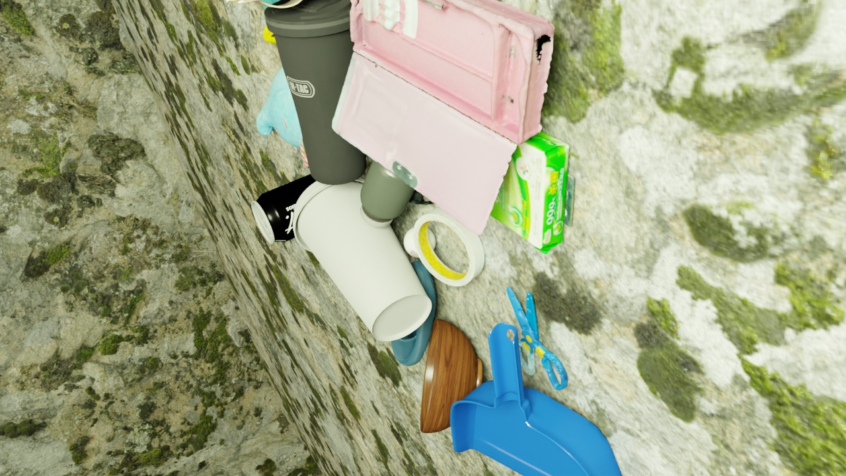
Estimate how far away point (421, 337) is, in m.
0.837
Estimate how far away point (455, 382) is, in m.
0.762
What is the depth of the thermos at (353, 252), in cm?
79.6
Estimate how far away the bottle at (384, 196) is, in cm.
72.9
